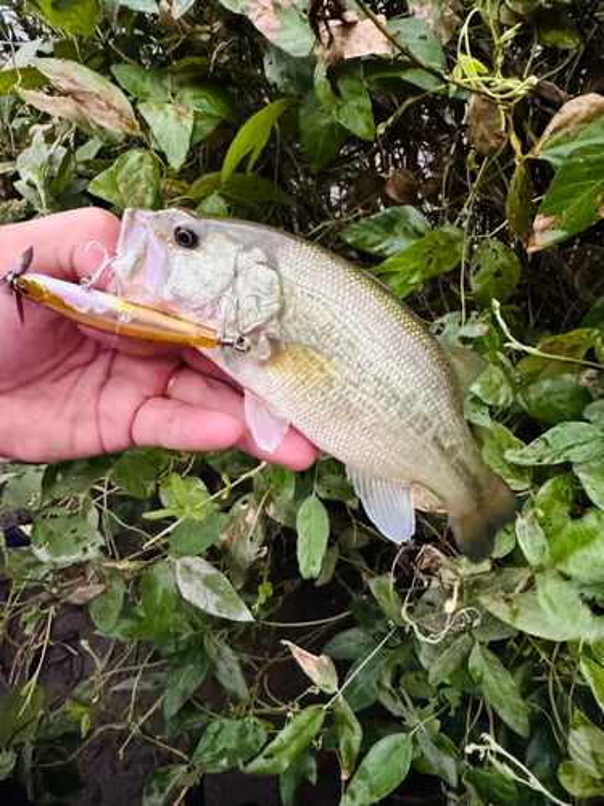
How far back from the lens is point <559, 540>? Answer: About 10.9 inches
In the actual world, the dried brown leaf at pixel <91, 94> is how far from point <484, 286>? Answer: About 7.9 inches
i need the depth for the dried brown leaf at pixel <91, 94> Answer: About 13.3 inches
